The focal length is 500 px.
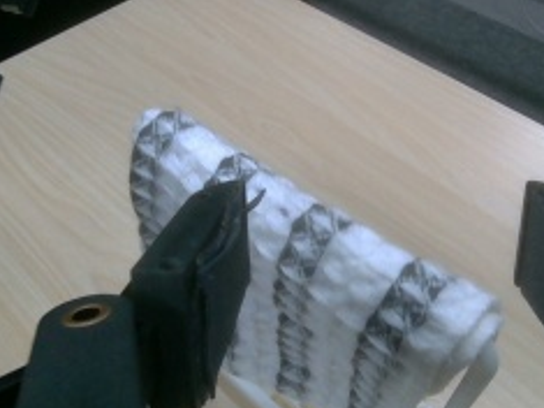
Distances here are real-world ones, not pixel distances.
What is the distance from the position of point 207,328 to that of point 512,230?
350 mm

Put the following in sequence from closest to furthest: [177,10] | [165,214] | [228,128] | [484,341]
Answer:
[484,341]
[165,214]
[228,128]
[177,10]

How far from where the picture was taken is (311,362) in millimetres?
212

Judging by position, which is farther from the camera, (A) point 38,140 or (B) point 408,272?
(A) point 38,140

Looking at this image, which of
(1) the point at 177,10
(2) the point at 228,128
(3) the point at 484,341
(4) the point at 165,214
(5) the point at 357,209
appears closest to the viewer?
(3) the point at 484,341

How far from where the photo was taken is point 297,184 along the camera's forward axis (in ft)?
1.365

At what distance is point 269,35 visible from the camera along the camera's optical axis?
0.539 meters

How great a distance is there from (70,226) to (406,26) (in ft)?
4.525

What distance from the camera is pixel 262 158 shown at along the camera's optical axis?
43.5cm

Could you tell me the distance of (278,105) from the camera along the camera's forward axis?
473 millimetres

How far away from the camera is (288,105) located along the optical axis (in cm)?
47.2

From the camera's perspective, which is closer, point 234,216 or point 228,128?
point 234,216

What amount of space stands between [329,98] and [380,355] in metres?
0.355

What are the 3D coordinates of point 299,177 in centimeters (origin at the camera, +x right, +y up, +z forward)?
(2.4, 2.2, 42.0)

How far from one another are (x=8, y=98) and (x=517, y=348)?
49.6 cm

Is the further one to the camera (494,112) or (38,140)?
(38,140)

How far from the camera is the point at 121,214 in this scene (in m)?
0.415

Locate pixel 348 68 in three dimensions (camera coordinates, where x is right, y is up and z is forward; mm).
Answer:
(78, 137, 497)

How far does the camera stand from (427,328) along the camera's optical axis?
0.444ft

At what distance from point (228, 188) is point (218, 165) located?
79mm

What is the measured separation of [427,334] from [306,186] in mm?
282

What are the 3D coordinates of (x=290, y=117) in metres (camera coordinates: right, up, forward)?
(0.018, 0.080, 0.463)

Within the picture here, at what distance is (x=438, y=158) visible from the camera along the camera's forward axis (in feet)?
1.365
